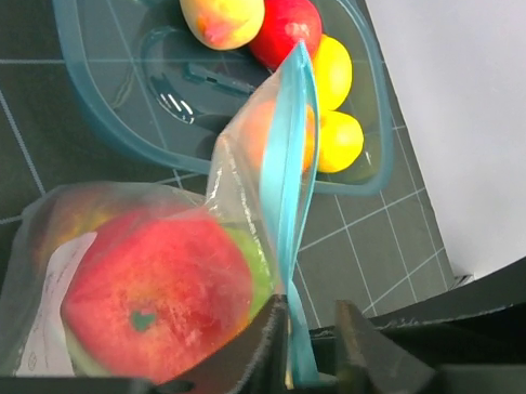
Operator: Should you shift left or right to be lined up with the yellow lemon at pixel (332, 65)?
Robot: right
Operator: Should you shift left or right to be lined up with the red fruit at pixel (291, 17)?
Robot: left
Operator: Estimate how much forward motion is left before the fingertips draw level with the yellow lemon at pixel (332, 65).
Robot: 0.390 m
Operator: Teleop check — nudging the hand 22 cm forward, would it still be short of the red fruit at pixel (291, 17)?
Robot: yes
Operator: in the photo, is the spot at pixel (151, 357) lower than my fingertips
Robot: yes
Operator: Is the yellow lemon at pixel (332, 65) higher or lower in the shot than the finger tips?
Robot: higher
